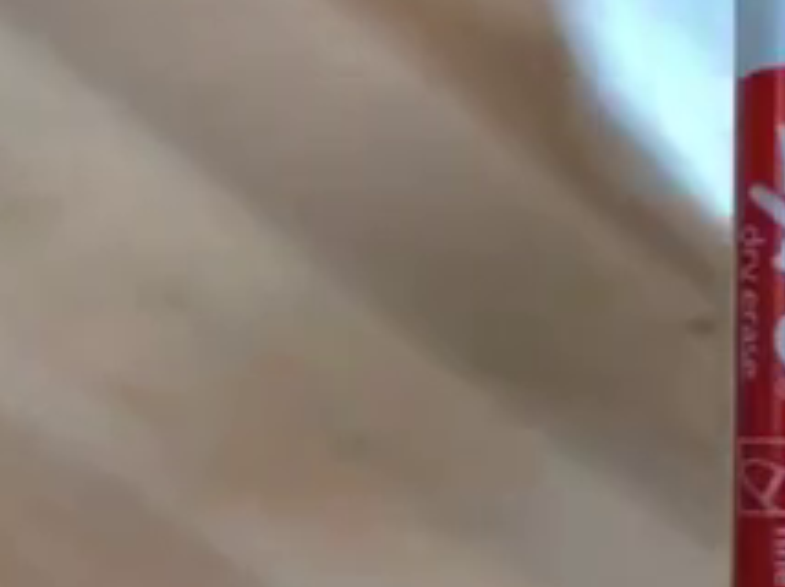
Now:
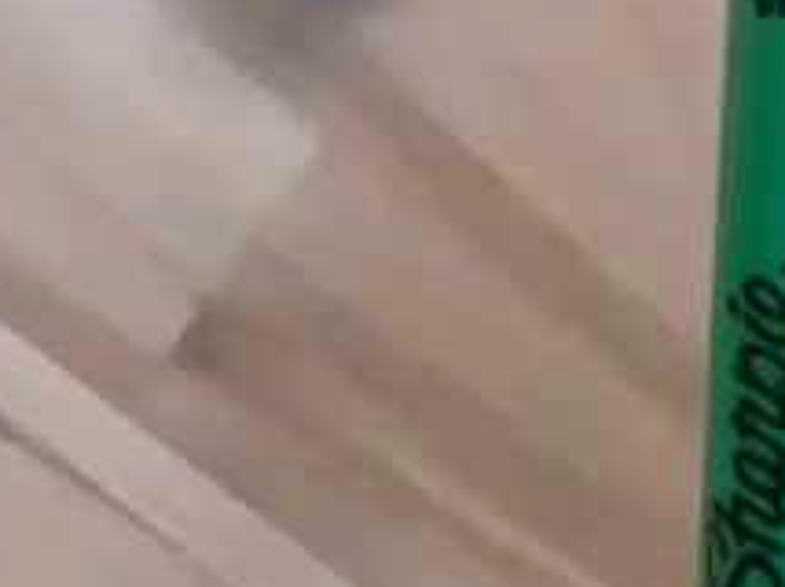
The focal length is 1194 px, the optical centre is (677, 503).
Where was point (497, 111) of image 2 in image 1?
out of view
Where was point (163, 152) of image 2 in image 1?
out of view
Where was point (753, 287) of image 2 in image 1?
moved
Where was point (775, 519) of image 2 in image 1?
moved
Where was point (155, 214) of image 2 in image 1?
out of view
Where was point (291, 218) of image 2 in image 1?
out of view
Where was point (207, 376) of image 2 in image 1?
out of view
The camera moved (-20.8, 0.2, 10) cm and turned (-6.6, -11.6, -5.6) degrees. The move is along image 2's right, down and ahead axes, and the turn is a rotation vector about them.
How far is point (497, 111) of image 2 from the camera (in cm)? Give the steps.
Same point in image 1: out of view, so can't triangulate
Depth ≈ 14.3 cm
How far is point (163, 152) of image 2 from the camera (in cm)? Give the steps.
Same point in image 1: out of view, so can't triangulate
Depth ≈ 14.3 cm
